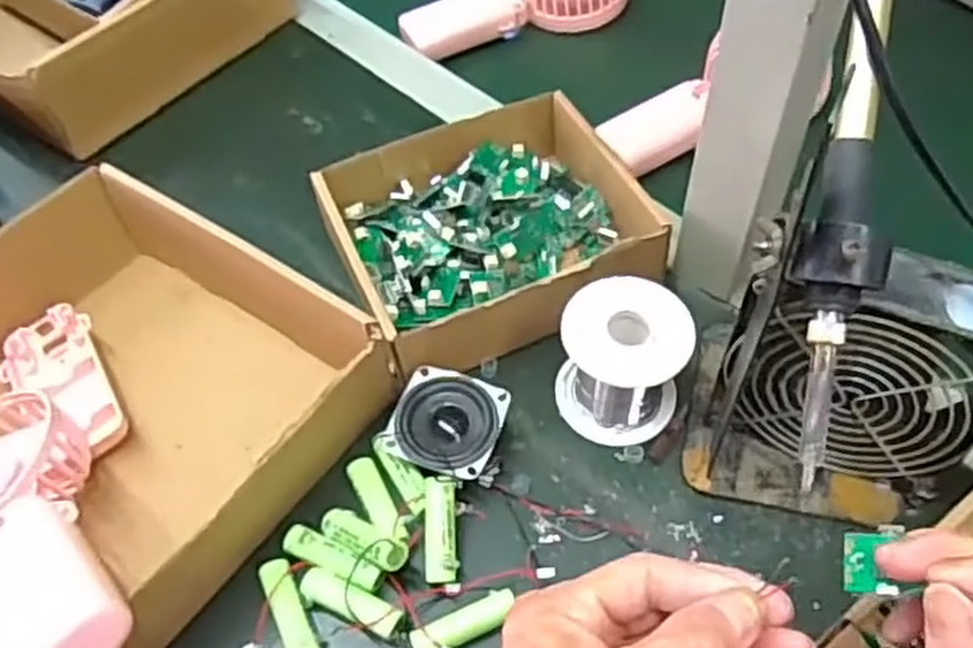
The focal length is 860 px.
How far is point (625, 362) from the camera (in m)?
0.42
